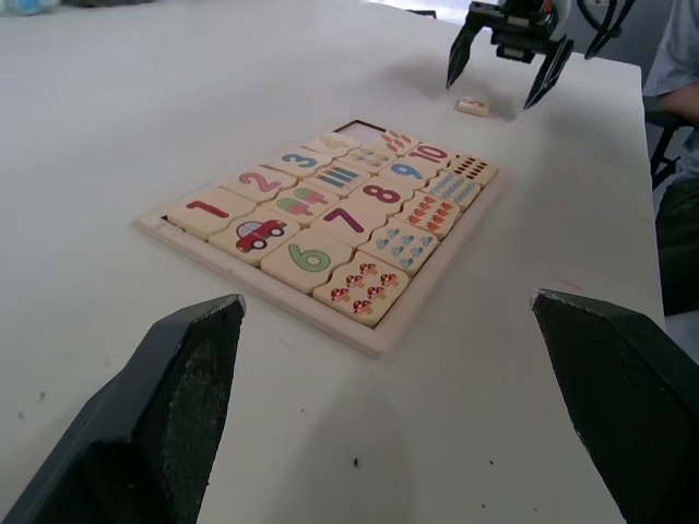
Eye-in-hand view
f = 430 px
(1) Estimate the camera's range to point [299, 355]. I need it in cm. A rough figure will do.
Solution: 15 cm
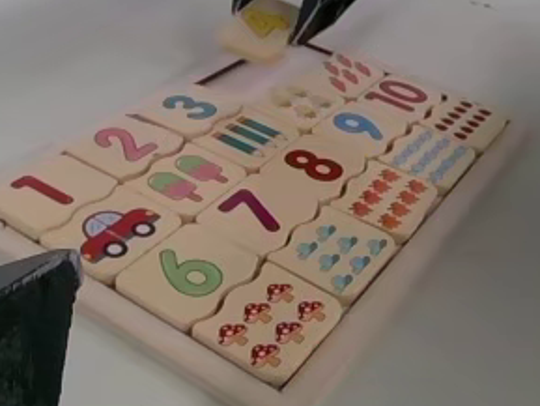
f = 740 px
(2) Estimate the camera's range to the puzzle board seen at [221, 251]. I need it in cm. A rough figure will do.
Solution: 21 cm
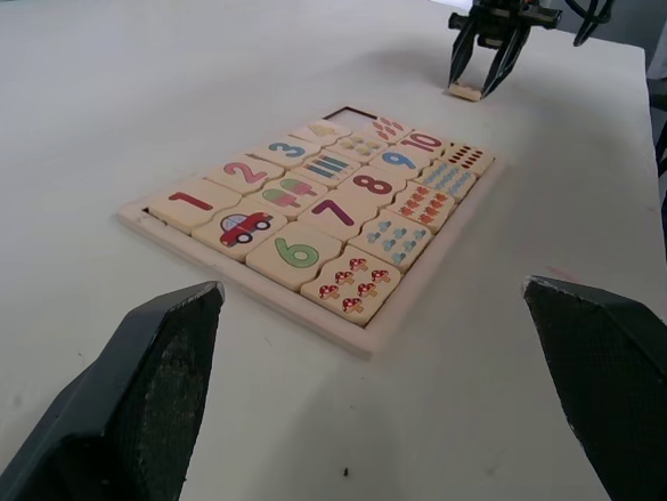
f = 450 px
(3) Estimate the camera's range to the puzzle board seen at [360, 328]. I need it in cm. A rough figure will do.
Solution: 16 cm
